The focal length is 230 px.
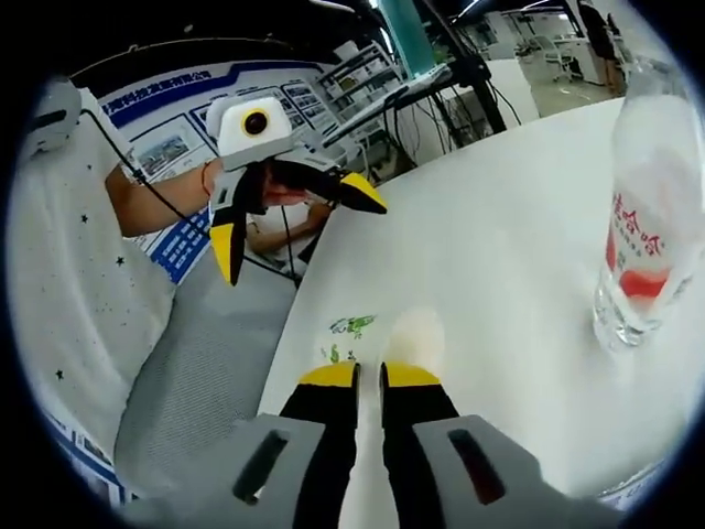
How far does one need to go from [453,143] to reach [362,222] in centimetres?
143.9

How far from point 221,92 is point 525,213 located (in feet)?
8.967

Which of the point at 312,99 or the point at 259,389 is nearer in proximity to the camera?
the point at 259,389

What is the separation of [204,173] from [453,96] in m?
1.783

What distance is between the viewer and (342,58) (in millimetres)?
3104

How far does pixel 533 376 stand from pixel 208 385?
331mm

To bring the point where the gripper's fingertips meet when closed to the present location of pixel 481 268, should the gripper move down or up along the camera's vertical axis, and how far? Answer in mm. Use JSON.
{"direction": "up", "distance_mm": 45}

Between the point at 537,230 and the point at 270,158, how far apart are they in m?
0.269

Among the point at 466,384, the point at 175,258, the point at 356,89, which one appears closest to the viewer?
the point at 466,384

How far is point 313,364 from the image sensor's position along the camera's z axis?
22.5 centimetres

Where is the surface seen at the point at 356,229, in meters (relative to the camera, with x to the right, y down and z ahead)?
(-0.014, -0.044, 0.376)

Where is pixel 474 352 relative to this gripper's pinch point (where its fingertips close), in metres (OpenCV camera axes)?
(0.067, 0.013, 0.016)

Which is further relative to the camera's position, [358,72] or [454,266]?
[358,72]

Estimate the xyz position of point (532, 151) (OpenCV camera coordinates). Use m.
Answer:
(0.241, -0.152, 0.244)

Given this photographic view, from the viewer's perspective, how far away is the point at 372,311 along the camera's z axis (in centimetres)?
23.3

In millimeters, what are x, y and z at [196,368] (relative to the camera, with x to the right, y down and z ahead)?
(-213, 141, 210)

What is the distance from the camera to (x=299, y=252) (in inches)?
35.94

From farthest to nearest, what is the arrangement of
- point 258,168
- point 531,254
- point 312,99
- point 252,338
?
point 312,99, point 252,338, point 258,168, point 531,254

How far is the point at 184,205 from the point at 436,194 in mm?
374

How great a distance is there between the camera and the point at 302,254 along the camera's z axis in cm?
83.0

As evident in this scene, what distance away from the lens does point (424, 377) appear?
0.291 ft

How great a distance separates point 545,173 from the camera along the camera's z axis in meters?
0.204

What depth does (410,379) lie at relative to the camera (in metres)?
0.089

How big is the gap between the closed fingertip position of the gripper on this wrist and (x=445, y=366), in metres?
0.057

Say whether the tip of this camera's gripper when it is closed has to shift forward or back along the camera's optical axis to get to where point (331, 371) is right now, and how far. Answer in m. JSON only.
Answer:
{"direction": "back", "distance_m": 0.032}

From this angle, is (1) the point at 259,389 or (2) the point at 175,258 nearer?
(1) the point at 259,389

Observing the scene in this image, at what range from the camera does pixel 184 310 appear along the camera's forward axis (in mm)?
245
